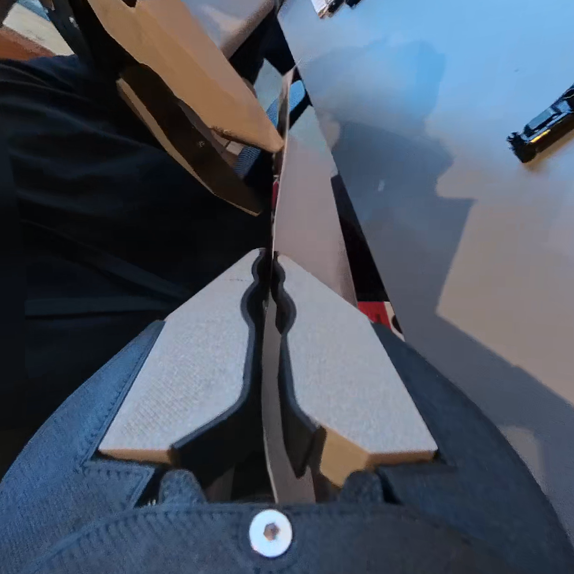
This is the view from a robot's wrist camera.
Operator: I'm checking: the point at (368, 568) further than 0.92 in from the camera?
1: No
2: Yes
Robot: 2: Yes
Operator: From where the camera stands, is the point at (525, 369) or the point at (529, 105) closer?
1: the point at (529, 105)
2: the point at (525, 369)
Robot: 2: the point at (525, 369)
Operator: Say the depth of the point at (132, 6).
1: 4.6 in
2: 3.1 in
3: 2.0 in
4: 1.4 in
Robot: 1: 4.6 in
